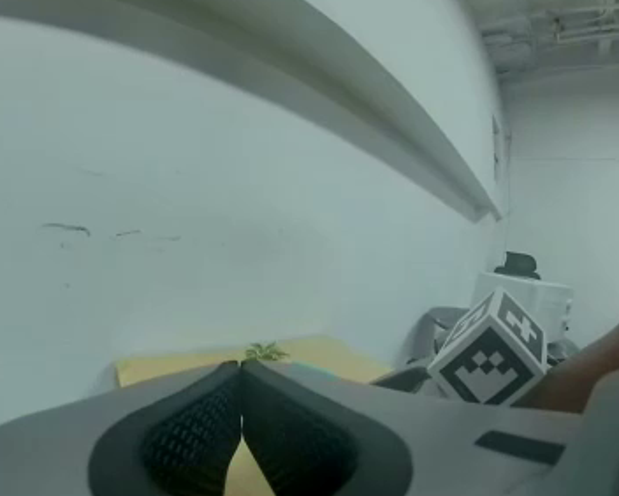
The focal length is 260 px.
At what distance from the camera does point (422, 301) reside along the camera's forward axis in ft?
4.828

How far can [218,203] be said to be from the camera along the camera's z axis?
0.517m

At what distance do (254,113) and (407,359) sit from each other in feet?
4.775

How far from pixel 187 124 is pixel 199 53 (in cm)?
16.5

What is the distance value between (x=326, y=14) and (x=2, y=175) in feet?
2.235

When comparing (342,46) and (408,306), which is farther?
(408,306)

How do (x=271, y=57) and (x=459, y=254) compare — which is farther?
(x=459, y=254)

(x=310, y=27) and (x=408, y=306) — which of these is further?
(x=408, y=306)

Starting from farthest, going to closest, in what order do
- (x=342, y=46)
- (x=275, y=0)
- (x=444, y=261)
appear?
1. (x=444, y=261)
2. (x=342, y=46)
3. (x=275, y=0)

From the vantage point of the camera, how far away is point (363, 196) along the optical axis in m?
0.902

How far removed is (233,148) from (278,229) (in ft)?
0.732

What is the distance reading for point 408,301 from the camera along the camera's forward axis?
1.315 m

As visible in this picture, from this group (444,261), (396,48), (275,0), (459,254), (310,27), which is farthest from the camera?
(459,254)

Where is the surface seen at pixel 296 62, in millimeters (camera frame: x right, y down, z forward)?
(-11, -497, 634)

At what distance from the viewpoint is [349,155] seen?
0.825m

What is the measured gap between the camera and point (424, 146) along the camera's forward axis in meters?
1.173

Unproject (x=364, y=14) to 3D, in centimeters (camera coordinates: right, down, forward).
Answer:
(18.0, -58.9, 56.9)

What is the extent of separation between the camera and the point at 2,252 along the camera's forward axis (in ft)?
0.764

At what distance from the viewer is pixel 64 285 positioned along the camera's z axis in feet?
1.027

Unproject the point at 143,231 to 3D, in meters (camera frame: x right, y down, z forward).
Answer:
(-0.292, -0.029, 0.408)

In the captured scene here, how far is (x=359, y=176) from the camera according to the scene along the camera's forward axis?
0.877 m

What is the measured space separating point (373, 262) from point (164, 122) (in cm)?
82.5

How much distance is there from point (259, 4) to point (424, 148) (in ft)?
3.230
